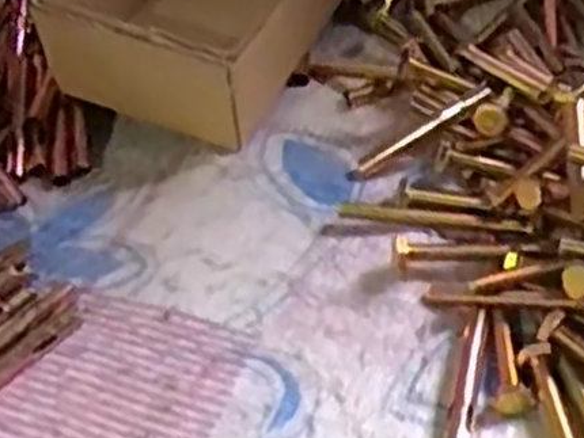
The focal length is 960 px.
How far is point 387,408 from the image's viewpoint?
0.44m

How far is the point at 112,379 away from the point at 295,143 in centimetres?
18.2

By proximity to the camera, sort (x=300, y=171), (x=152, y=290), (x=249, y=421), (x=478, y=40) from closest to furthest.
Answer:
(x=249, y=421) → (x=152, y=290) → (x=300, y=171) → (x=478, y=40)

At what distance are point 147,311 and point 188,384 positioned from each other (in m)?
0.05

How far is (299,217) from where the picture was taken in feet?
1.72

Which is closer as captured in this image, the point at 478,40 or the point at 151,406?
the point at 151,406

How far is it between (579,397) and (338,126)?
0.23 m

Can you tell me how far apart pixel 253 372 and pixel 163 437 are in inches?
1.99

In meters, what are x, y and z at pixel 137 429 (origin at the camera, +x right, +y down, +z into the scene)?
(-0.070, 0.096, 0.444)

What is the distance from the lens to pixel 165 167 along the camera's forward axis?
57.2 centimetres

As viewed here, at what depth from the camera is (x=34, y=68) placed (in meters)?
0.60

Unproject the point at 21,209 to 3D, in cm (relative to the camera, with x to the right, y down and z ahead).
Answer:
(-15.5, -0.6, 55.9)

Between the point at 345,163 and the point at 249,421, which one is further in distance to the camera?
the point at 345,163

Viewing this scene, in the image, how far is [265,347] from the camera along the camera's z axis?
0.47 metres

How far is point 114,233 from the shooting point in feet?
1.75

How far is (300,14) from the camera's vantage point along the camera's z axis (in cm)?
57.9

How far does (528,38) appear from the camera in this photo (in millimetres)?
583

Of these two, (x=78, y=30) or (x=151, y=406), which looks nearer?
(x=151, y=406)

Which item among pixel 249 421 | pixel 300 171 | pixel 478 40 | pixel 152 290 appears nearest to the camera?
pixel 249 421

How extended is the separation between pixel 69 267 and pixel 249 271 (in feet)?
0.32

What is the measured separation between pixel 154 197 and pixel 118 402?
140 mm

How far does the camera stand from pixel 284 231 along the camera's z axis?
517mm

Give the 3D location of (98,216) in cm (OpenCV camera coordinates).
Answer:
(-10.9, -0.2, 54.8)
